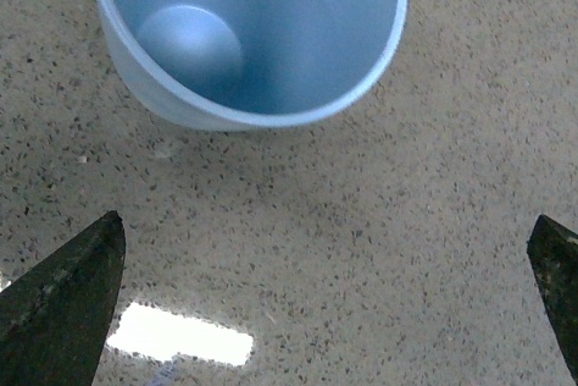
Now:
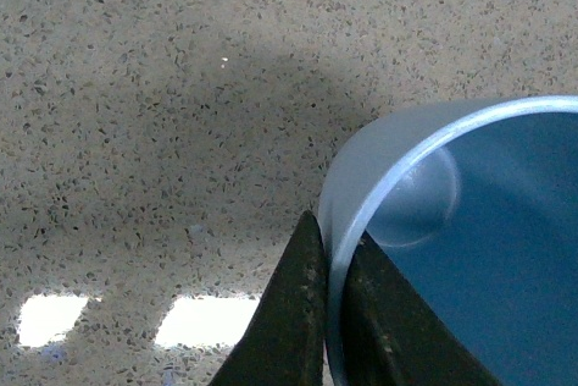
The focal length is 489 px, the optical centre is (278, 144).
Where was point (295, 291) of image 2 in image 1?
on the gripper
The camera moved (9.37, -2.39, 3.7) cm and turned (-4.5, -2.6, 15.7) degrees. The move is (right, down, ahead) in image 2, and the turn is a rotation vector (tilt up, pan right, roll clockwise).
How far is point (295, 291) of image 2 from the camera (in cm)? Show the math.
Match in image 1: it moves with the camera, so can't triangulate
Depth ~ 7.5 cm
